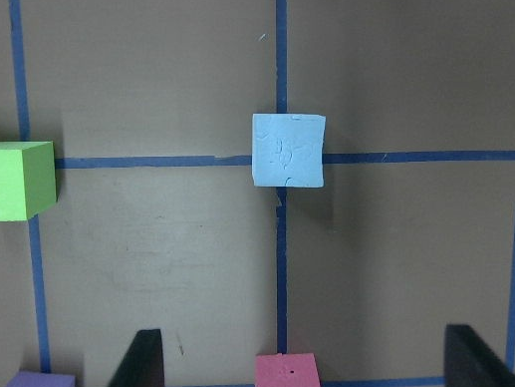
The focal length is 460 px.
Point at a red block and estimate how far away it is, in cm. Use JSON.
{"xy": [287, 379], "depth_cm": 43.6}
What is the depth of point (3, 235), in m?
0.446
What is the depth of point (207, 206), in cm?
44.9
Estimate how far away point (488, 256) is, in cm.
46.6
